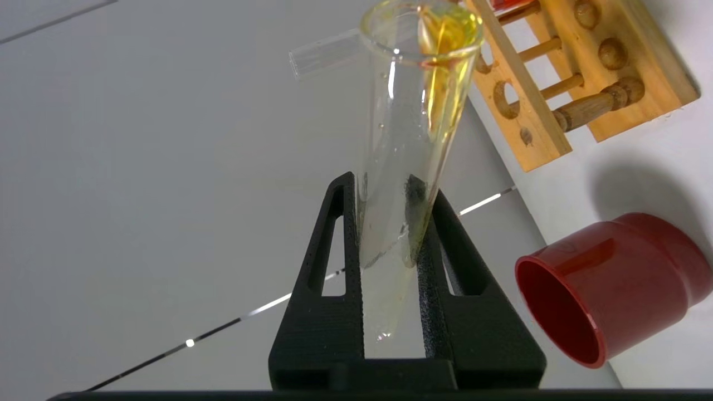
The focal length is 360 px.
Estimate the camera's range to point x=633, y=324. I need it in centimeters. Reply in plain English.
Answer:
It's 21.6 cm away.
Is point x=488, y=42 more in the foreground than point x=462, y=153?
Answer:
yes
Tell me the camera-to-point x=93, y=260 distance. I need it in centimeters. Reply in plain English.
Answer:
38.5 cm, roughly.
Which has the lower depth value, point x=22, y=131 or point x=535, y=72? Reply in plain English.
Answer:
Should be point x=535, y=72.
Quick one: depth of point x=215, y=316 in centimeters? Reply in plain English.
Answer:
Around 38.3 cm.
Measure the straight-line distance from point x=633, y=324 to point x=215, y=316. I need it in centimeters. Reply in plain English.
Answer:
About 36.2 cm.
